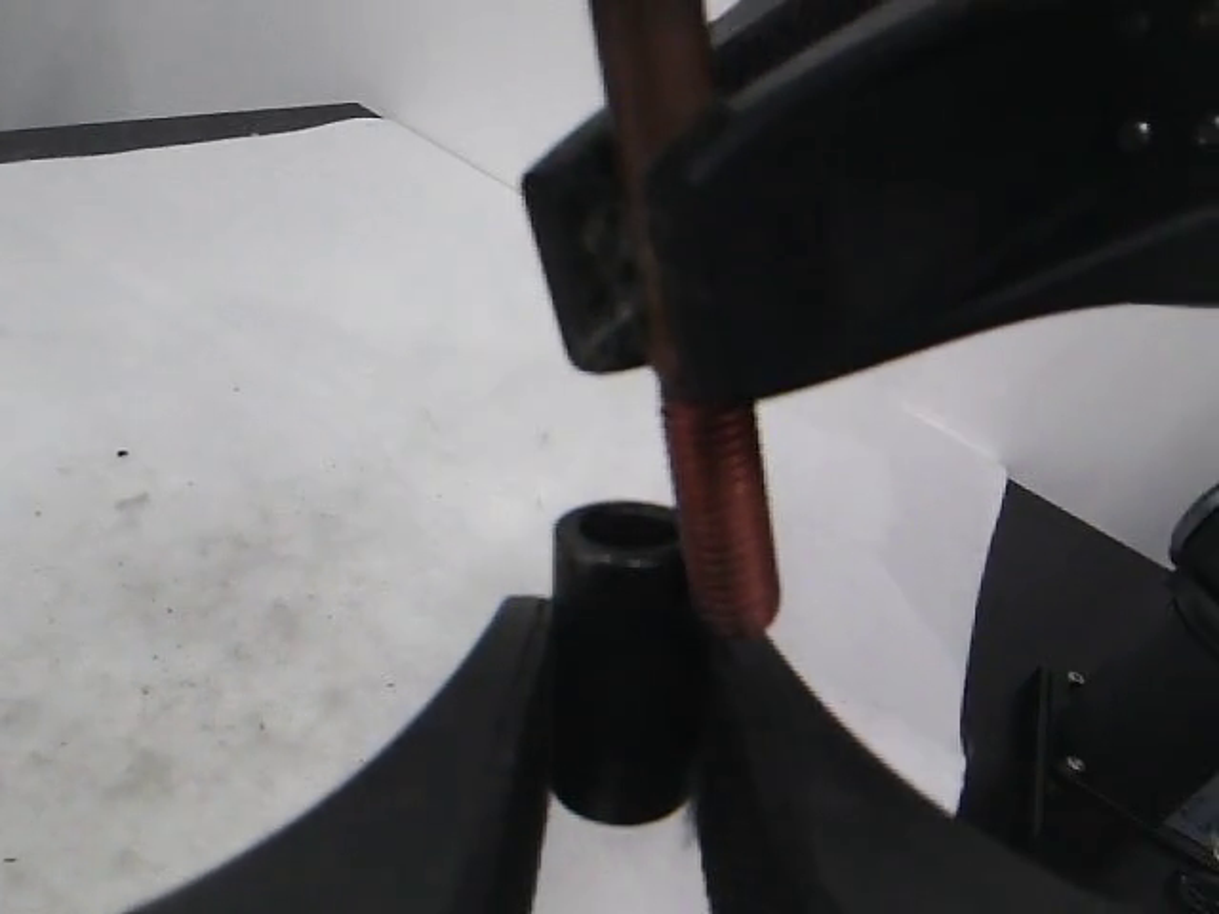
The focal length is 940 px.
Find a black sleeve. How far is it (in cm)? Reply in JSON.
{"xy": [623, 657], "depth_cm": 10.6}
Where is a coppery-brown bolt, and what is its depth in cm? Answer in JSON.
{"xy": [722, 516], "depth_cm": 9.5}
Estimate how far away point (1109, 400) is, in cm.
64.2
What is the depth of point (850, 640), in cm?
46.2
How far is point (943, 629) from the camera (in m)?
0.499
